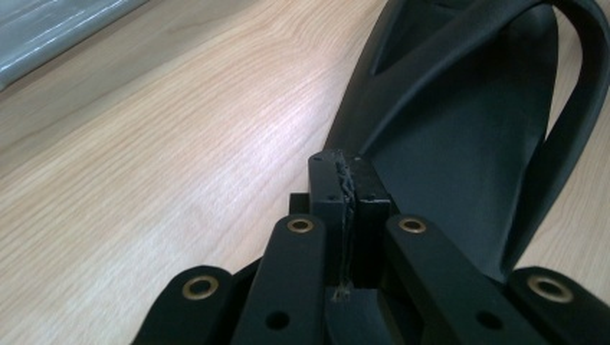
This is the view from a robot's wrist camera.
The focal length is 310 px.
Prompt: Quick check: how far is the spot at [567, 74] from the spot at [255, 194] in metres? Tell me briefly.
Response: 0.245 metres or so.

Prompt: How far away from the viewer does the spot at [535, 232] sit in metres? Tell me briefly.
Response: Roughly 0.167 metres from the viewpoint.

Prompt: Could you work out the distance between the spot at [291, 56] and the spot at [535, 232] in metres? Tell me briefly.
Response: ~0.167 metres

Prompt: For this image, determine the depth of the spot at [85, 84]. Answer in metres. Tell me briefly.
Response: About 0.151 metres from the camera.

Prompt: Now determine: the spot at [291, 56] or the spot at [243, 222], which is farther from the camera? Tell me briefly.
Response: That would be the spot at [291, 56].

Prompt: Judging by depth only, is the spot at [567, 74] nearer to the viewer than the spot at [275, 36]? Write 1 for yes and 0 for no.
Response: 0

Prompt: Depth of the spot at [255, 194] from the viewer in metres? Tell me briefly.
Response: Looks like 0.149 metres.

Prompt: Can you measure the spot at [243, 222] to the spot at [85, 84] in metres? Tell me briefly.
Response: About 0.103 metres, straight-line.

